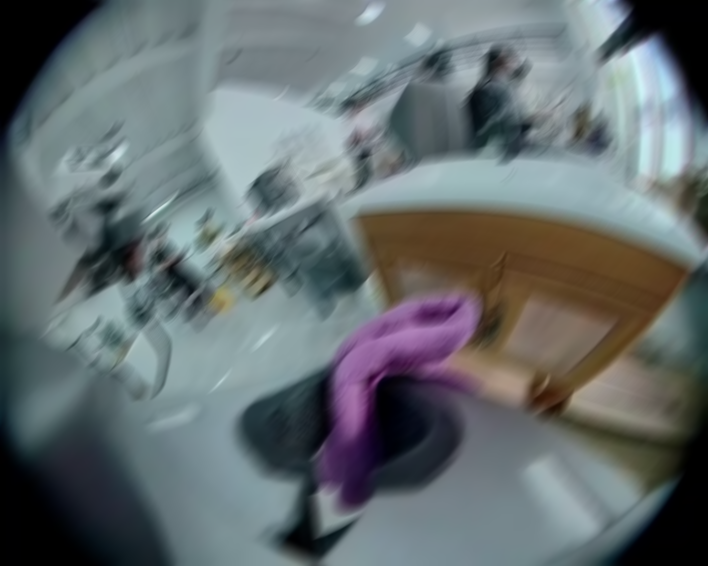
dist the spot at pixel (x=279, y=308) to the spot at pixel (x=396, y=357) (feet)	5.8
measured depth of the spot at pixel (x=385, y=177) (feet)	6.9
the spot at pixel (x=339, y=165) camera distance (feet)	11.9
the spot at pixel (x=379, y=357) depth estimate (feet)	0.2
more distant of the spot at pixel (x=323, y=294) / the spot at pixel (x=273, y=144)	spot at pixel (x=273, y=144)
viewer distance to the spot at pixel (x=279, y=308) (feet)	5.3
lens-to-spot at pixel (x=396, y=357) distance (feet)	0.2
